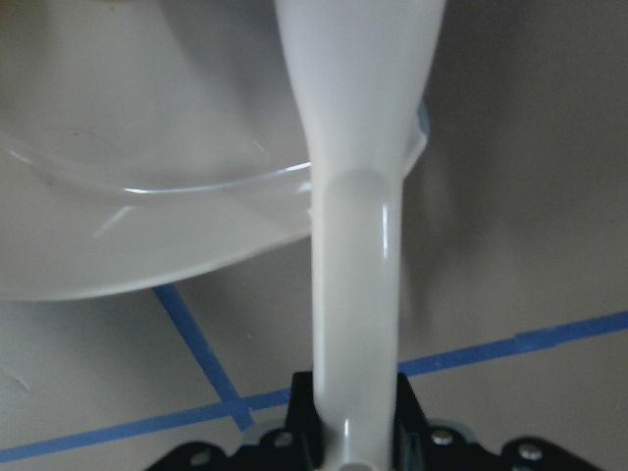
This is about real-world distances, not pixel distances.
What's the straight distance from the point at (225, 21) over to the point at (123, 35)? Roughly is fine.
3 centimetres

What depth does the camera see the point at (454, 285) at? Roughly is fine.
19 centimetres

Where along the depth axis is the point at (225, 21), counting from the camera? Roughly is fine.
14 centimetres

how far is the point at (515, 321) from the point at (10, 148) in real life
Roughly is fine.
21 centimetres

